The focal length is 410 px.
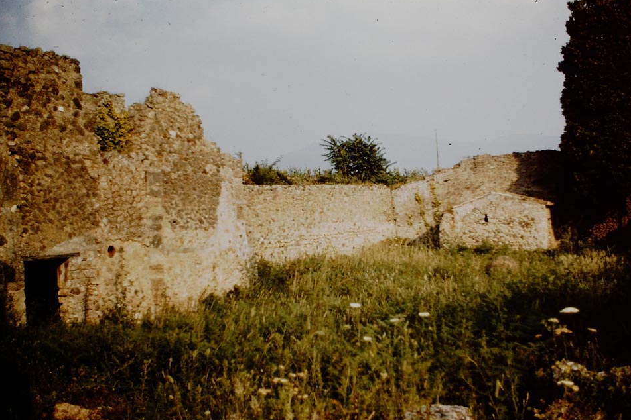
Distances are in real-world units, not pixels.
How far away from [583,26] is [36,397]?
18186mm

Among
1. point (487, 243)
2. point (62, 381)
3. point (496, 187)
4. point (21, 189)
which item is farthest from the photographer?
point (496, 187)

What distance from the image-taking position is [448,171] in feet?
63.2

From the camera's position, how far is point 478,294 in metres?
7.49

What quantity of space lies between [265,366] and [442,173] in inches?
625

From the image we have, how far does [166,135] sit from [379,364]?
18.7 ft

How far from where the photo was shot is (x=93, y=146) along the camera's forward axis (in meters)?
7.02

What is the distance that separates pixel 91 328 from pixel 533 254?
12.3 m

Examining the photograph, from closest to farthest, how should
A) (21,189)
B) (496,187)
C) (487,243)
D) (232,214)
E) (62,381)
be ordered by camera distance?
(62,381) → (21,189) → (232,214) → (487,243) → (496,187)

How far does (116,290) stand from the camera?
701 centimetres

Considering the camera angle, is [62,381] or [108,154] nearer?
[62,381]

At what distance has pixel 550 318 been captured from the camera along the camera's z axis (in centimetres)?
609

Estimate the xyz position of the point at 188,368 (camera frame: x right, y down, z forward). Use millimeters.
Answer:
(-1674, 2102, 5437)

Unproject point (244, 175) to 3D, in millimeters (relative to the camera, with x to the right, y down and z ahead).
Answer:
(-2881, -1420, 16613)

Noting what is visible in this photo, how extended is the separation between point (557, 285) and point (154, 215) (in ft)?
25.2

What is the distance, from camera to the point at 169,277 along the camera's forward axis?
25.0 ft

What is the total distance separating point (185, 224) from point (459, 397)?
18.4ft

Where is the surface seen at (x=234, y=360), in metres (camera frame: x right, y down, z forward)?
(-1.09, 2.04, 5.53)

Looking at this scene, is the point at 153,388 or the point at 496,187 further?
the point at 496,187

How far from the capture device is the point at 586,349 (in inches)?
203

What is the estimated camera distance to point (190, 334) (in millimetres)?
6297

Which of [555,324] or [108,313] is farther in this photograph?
[108,313]

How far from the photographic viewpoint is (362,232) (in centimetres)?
1763
